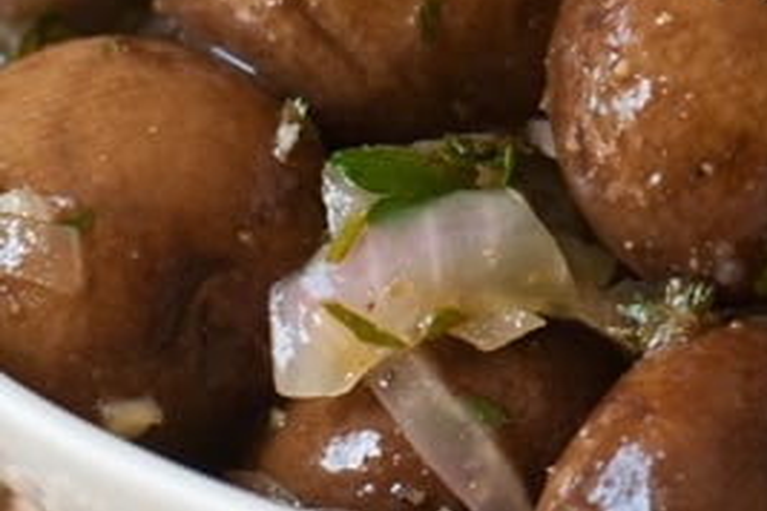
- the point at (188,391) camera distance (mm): 284
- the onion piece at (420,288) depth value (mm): 278
